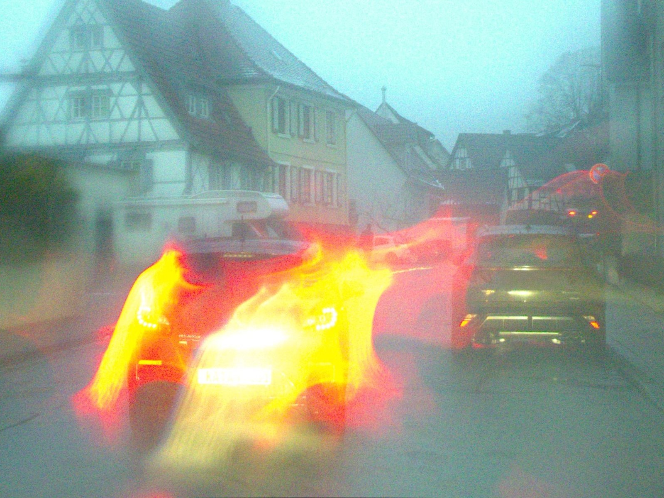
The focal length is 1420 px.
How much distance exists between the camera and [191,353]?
9.62 m

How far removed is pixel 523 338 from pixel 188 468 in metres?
8.27

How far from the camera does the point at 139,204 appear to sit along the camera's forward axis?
45.1m

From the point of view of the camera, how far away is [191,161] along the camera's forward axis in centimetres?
5084

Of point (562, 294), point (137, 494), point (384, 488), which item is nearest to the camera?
point (384, 488)

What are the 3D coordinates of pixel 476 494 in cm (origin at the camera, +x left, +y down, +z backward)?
(-86, 145, -846)

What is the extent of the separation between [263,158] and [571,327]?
127 ft

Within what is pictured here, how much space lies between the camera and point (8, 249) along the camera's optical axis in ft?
70.3

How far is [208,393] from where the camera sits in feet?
31.4

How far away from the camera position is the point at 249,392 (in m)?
9.56

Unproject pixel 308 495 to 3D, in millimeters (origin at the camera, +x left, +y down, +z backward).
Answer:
(156, 1621, -9410)

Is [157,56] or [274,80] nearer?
[157,56]

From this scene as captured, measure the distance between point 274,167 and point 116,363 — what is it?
1904 inches

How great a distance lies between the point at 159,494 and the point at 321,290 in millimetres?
1743

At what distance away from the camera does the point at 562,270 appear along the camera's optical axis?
1672 cm

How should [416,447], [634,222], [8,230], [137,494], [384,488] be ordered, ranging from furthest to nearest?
[634,222] → [8,230] → [416,447] → [137,494] → [384,488]

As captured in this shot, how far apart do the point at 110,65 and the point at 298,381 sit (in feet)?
142

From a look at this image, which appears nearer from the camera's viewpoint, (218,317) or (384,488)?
(384,488)

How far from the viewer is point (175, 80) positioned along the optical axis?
51.6m

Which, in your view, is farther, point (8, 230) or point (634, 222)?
point (634, 222)

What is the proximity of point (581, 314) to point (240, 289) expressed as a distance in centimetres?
796

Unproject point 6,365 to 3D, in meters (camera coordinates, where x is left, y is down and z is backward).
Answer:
(3.71, 1.32, -16.16)

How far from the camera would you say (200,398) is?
951 centimetres
